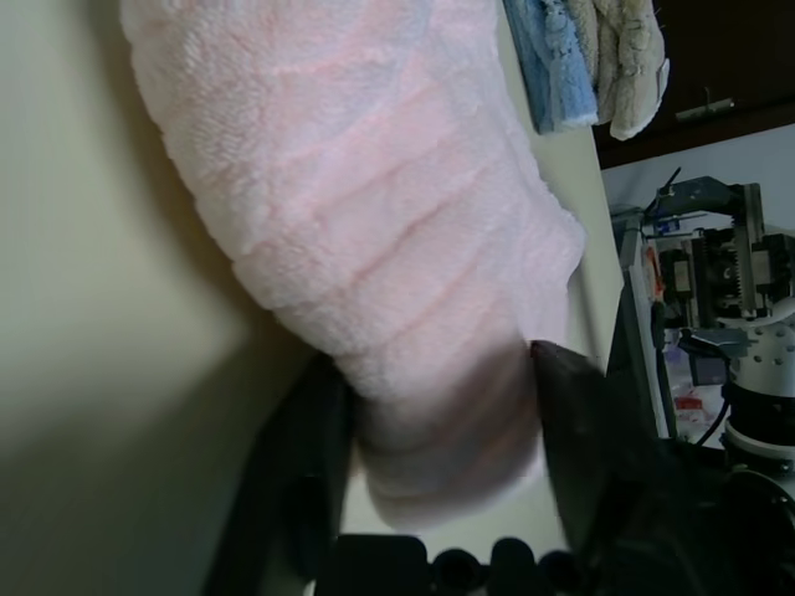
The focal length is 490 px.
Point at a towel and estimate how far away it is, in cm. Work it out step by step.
Pixel: (562, 98)
Endpoints: (522, 69), (582, 54)
Span in pixels = √((582 − 522)² + (69 − 54)²) = 62 px
Real span ≈ 4.3 cm
Distance = focal length × real span ÷ span in pixels = 490 × 4.3 ÷ 62 = 34.0 cm
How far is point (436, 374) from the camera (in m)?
0.10
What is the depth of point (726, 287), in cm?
30.4
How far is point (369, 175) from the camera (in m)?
0.10
